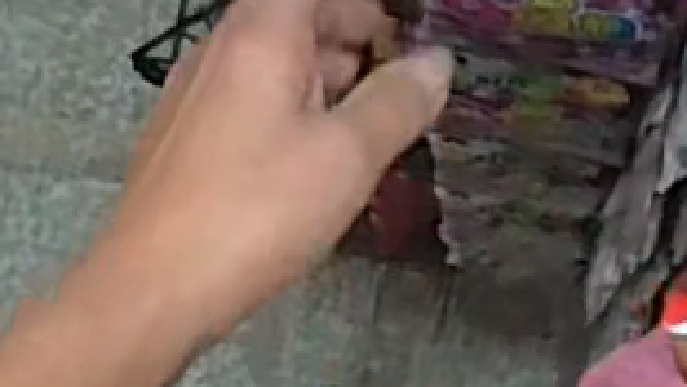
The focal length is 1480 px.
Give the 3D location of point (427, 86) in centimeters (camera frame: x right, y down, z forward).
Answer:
(2.4, -3.1, 42.7)

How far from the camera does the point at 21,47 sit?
1350mm

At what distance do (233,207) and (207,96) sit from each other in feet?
0.113

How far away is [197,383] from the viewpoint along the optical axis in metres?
1.254

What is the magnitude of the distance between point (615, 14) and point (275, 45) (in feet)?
0.401

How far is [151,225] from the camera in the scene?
1.251ft

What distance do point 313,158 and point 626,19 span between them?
0.442 ft

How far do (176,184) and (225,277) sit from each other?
28 mm

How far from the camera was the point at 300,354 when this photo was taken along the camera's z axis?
4.135ft

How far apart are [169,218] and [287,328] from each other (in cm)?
88.8

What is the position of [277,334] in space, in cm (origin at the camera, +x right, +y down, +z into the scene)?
(-5.4, 11.7, 126.2)

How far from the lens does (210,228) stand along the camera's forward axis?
38.0 cm

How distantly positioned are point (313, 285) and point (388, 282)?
0.063 m

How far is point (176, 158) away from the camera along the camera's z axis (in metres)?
0.390

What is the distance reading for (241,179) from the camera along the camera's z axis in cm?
38.7

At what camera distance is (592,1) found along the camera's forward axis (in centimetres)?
46.2

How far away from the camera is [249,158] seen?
39.0 centimetres

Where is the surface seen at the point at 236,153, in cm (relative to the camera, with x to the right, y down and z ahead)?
(-2.8, -1.1, 39.0)
